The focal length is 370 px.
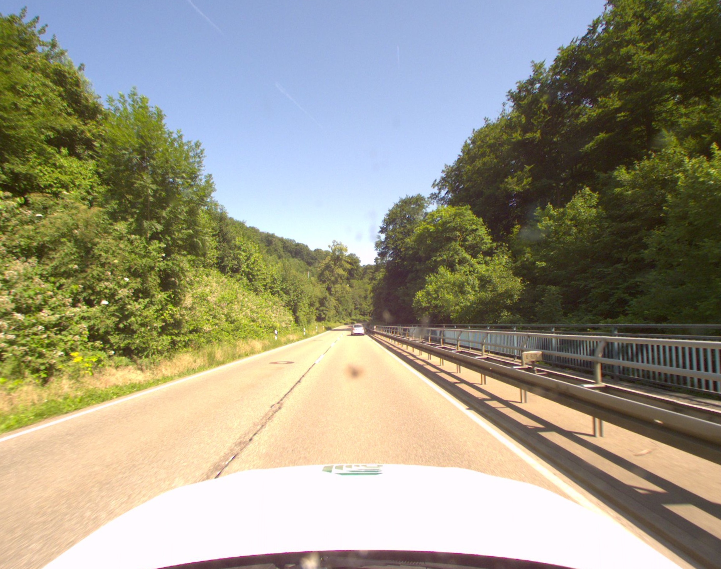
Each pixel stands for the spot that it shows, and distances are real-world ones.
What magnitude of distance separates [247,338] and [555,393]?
65.7ft

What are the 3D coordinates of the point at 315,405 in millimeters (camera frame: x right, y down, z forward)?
(-887, 2317, 7001)

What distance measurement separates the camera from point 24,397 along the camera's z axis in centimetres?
643

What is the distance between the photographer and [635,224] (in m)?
25.3

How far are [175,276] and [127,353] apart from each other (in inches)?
117

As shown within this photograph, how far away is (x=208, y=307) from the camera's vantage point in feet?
71.5

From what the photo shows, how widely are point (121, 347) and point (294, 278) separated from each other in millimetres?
35042

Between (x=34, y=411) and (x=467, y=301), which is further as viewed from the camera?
(x=467, y=301)

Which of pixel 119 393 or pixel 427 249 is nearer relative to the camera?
pixel 119 393

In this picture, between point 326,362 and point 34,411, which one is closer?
point 34,411

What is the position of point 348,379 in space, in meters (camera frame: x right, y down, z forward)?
(-0.36, 2.64, 10.28)

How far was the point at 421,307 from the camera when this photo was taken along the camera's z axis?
37.5 metres

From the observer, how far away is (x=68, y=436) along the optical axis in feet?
16.6

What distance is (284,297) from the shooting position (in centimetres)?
4131

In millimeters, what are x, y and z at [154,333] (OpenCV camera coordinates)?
(-6601, 1555, 11613)

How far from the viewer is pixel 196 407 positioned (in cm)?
699

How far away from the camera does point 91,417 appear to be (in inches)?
242

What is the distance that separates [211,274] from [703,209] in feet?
99.8

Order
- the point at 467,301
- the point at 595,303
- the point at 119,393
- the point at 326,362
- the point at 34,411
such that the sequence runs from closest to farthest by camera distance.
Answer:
the point at 34,411 → the point at 119,393 → the point at 326,362 → the point at 595,303 → the point at 467,301

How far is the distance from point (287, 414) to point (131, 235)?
26.9 feet

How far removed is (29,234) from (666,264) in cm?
1885

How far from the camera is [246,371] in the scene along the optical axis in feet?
40.8

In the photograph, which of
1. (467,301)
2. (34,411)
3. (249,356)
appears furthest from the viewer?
(467,301)
